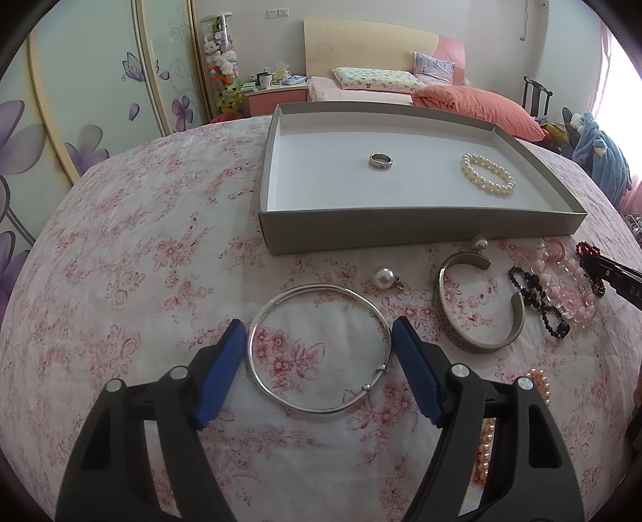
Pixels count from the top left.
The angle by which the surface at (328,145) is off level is 2°.
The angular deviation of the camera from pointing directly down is 38°.
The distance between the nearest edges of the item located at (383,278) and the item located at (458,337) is 2 centimeters.
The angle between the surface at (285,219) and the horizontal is 88°.
